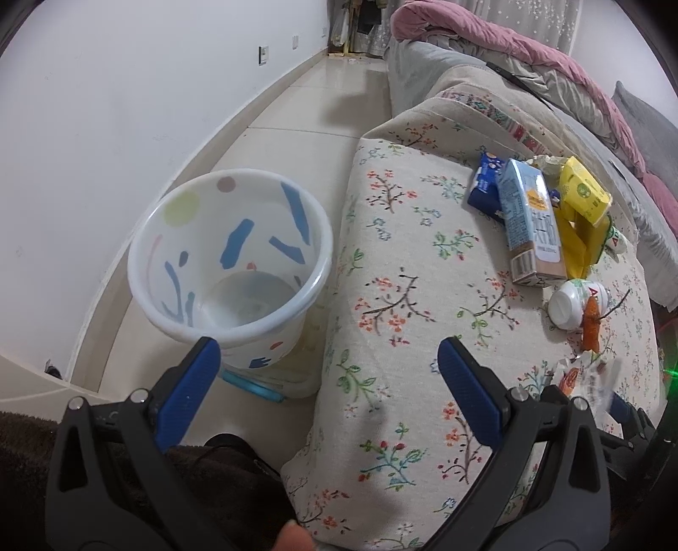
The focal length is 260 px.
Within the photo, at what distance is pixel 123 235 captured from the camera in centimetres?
43.8

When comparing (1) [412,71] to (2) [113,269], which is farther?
(1) [412,71]

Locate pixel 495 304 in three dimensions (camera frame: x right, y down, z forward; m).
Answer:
(0.133, 0.030, 0.175)

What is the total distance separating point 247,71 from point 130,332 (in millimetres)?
961

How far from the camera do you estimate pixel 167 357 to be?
42.1cm

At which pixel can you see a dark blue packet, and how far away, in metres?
[483, 186], 0.222 metres

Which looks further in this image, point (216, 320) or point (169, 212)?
point (216, 320)

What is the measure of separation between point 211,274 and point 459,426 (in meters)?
0.345

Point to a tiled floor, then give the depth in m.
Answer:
(305, 106), 1.054 m

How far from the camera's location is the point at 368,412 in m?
0.132

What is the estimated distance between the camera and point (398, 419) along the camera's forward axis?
129 mm

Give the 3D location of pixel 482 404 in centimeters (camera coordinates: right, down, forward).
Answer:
(4.9, 4.4, 6.4)

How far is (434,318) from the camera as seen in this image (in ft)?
0.543

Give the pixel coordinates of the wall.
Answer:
[106,126]

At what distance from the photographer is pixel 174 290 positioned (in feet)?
0.870

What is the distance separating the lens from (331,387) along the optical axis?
15.4 centimetres

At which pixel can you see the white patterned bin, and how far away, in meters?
(229, 263), 0.362 meters

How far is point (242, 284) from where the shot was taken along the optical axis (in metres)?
0.379

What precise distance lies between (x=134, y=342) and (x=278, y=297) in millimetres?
366

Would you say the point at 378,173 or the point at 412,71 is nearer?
the point at 378,173

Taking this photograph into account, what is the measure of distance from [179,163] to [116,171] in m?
0.235
